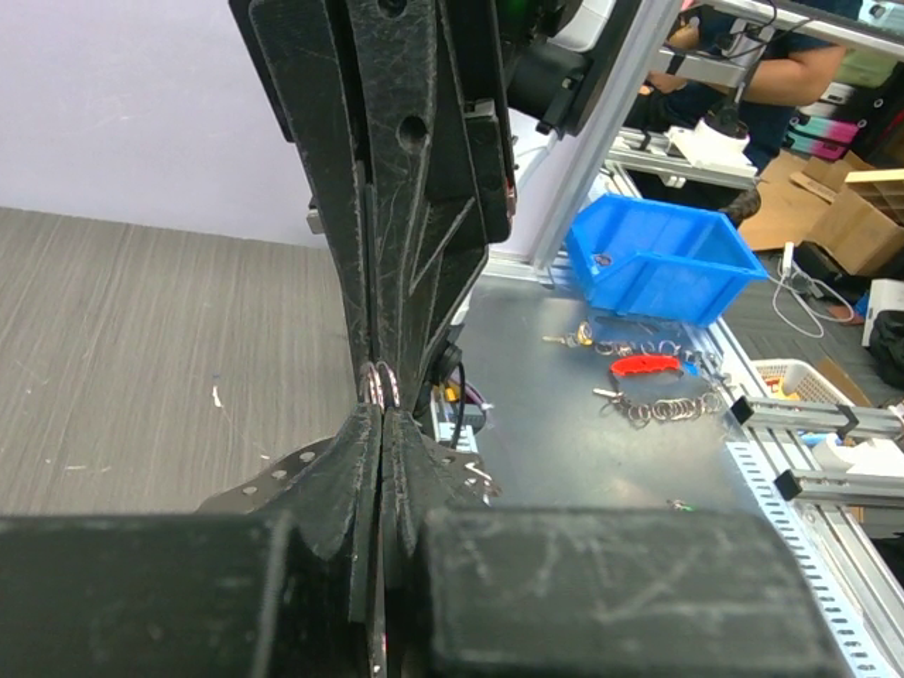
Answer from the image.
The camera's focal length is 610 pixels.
> Along the viewing direction, how far away is the blue bin? No need to be exact. Tell me briefly.
Seen from the camera, the blue bin lies at a depth of 830 mm.
> Guess the length of the blue bin. No need to be exact. Tell me briefly.
The estimated length of the blue bin is 276 mm.
